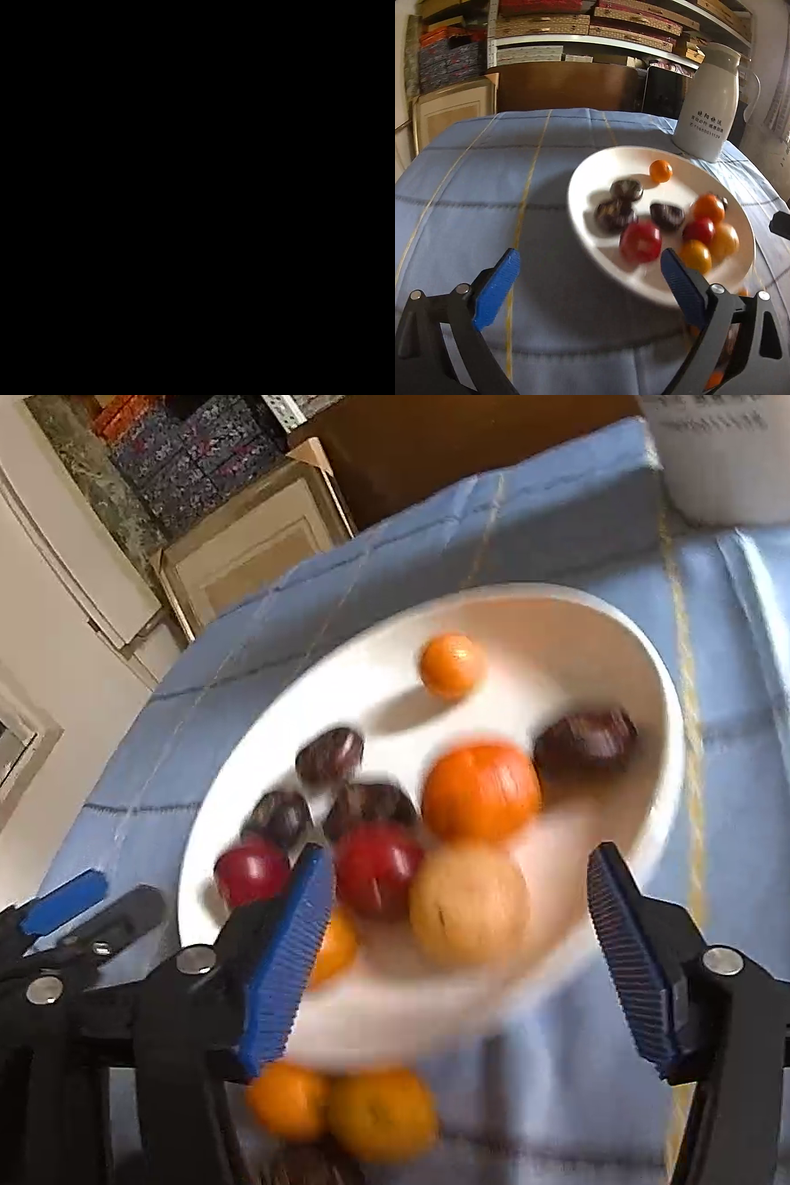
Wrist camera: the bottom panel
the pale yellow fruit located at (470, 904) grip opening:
1.6 in.
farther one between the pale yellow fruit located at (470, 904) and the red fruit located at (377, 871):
The red fruit.
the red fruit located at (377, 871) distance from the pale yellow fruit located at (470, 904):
1.7 in.
